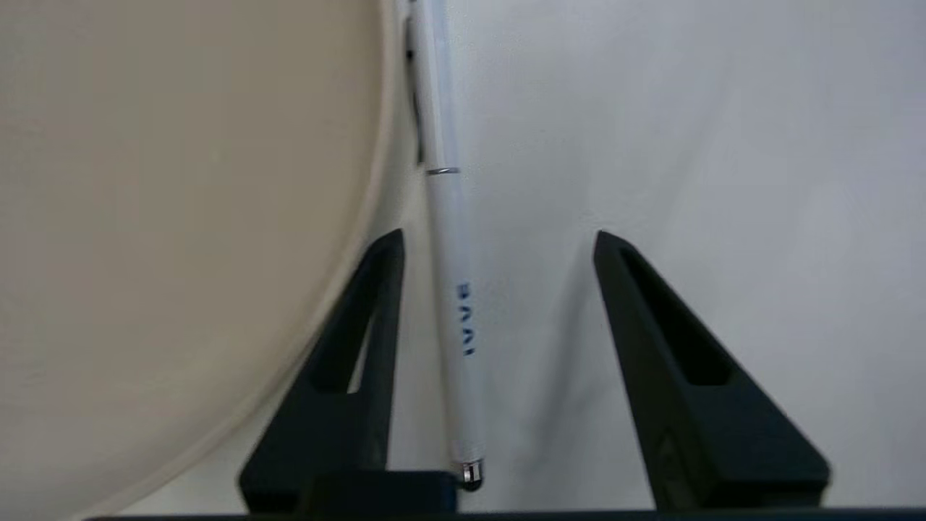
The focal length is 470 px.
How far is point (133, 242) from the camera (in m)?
0.12
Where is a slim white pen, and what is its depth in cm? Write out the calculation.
Pixel: (471, 407)
Opposite edges: (432, 246), (467, 242)
Apparent size = √((467 - 432)² + (246 - 242)²) = 35 px
True size ≈ 1.0 cm
Distance from the camera = focal length × true size / apparent size = 470 × 1.0 / 35 = 13.4 cm
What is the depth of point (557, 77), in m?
0.13
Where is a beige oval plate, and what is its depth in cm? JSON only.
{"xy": [197, 111], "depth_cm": 11.5}
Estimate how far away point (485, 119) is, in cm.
13.1
